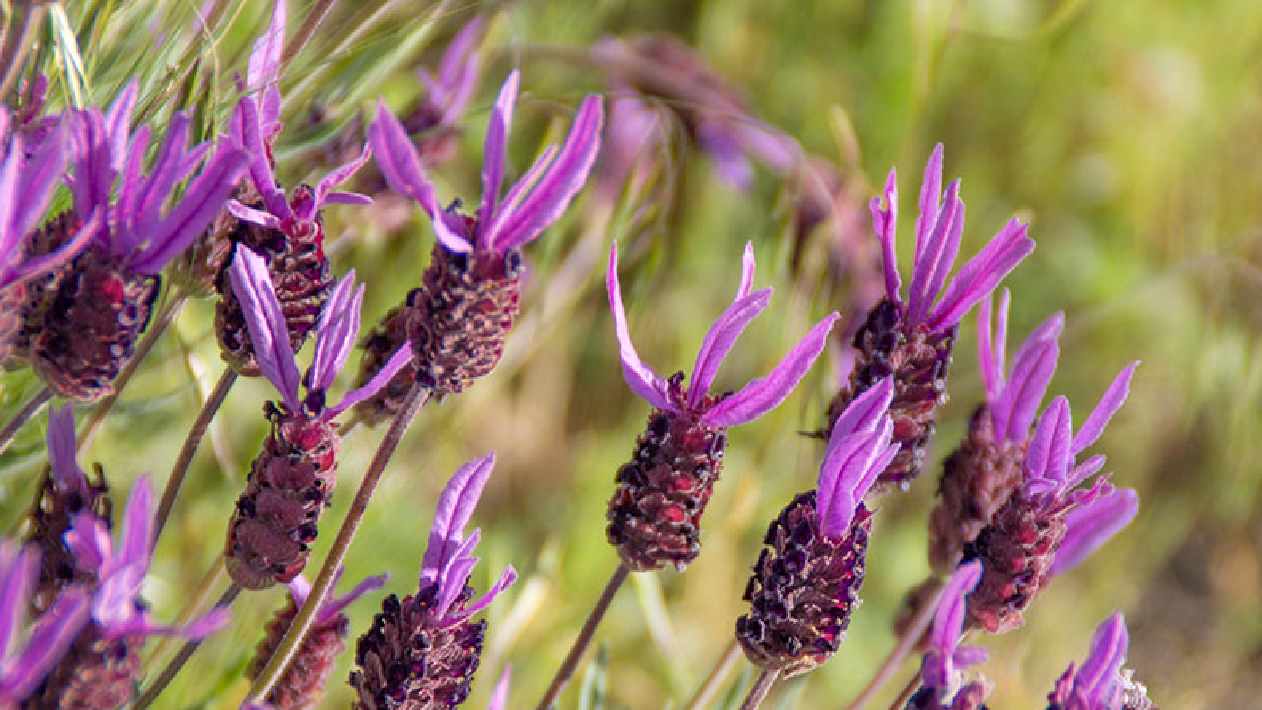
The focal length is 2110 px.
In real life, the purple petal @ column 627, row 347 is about 2.0 cm long.
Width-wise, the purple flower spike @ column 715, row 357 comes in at 2.3 cm.
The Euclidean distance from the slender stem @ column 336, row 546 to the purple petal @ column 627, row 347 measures 4.3 cm.
